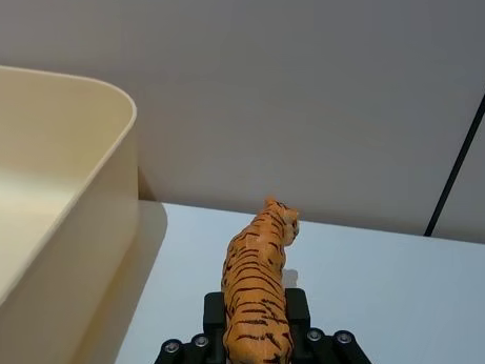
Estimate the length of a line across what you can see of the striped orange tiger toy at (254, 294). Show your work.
True size ~ 2.5 cm
Opposite edges: (222, 293), (284, 296)
Size in the image = sqrt((284 - 222)**2 + (296 - 293)**2) = 62 px
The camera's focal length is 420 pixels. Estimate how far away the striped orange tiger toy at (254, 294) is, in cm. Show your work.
Distance from the camera = focal length * true size / size in the image = 420 * 2.5 / 62 = 16.9 cm
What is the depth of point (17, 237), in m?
0.25
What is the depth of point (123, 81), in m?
0.25
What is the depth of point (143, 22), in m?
0.23
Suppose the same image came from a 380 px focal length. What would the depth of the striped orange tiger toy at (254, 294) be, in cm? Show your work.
Distance from the camera = focal length * true size / size in the image = 380 * 2.5 / 62 = 15.3 cm
